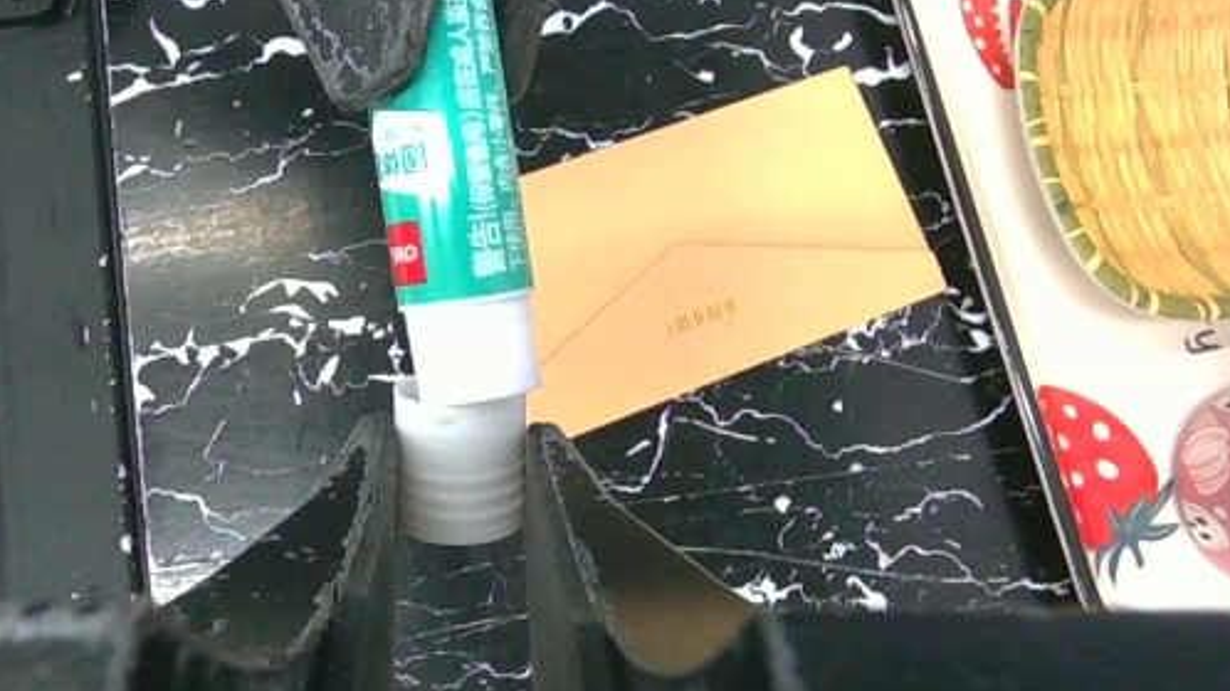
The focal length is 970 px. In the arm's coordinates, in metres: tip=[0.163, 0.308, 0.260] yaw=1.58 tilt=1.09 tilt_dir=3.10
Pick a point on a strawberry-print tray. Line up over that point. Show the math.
Strawberry-print tray: at (1139, 403)
Where the gripper would land: (465, 442)
Error right in the image ~ 0.317 m
Error up in the image ~ 0.038 m
Image right, in the arm's axes = (cos(yaw), sin(yaw)) = (cos(1.58), sin(1.58)) = (-0.009, 1.000)
Image up, in the arm's axes = (-sin(yaw), cos(yaw)) = (-1.000, -0.009)
Move = error right * image right + error up * image up = 0.317 * (-0.009, 1.000) + 0.038 * (-1.000, -0.009) = (-0.041, 0.317) m
Goal = tip + move = (0.163, 0.308) + (-0.041, 0.317) = (0.122, 0.625) m
Distance to move = sqrt((-0.041)**2 + 0.317**2) = 0.320 m
Lined up before the move (within 0.02 m)? 0.320 >= 0.02, so no
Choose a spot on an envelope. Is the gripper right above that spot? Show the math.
Envelope: at (705, 245)
Where the gripper would land: (465, 442)
Error right in the image ~ 0.124 m
Error up in the image ~ 0.105 m
Image right, in the arm's axes = (cos(yaw), sin(yaw)) = (cos(1.58), sin(1.58)) = (-0.009, 1.000)
Image up, in the arm's axes = (-sin(yaw), cos(yaw)) = (-1.000, -0.009)
Move = error right * image right + error up * image up = 0.124 * (-0.009, 1.000) + 0.105 * (-1.000, -0.009) = (-0.106, 0.123) m
Goal = tip + move = (0.163, 0.308) + (-0.106, 0.123) = (0.057, 0.431) m
Distance to move = sqrt((-0.106)**2 + 0.123**2) = 0.162 m
Lined up (within 0.02 m)? 0.162 >= 0.02, so no
